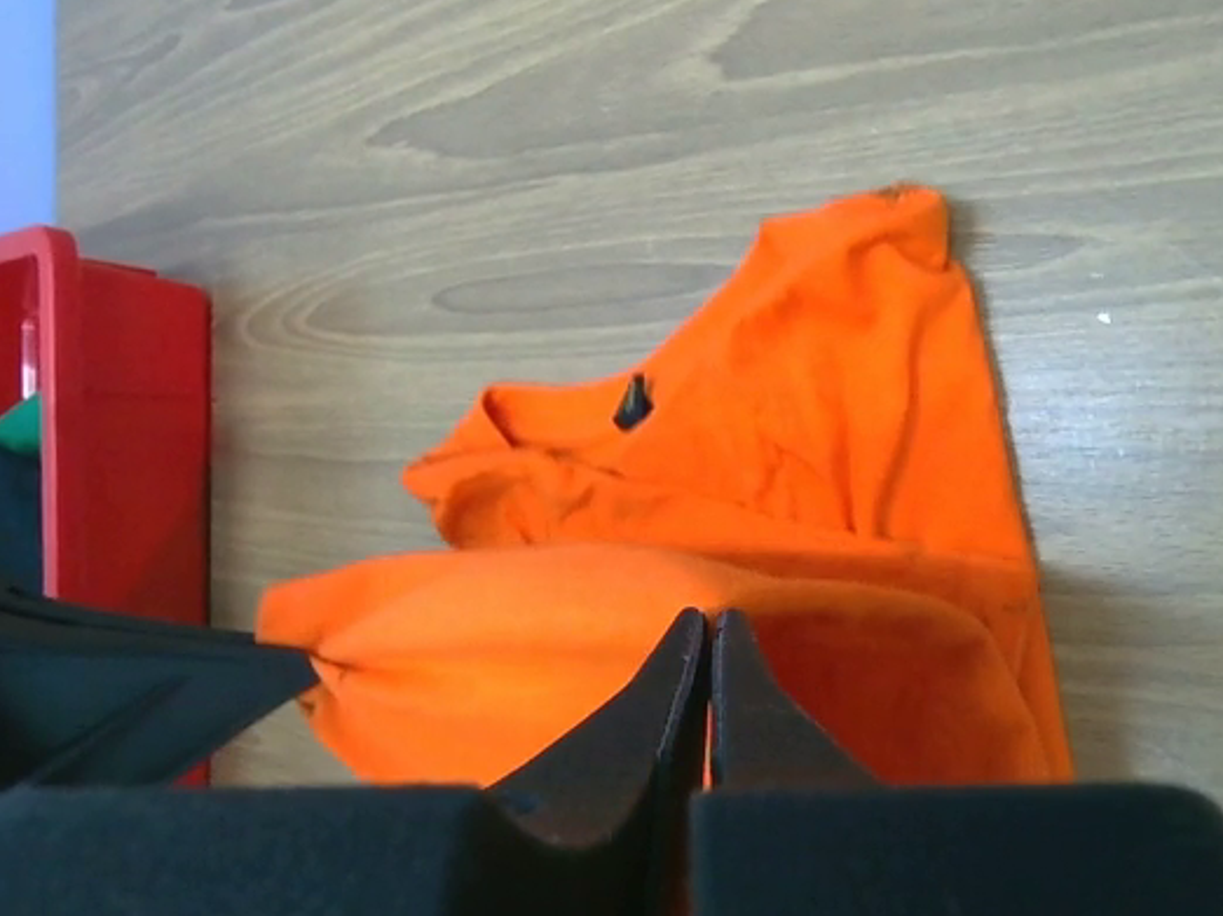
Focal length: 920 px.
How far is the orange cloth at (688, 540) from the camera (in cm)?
27.9
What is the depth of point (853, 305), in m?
0.26
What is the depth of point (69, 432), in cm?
42.3
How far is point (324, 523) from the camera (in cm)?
43.2
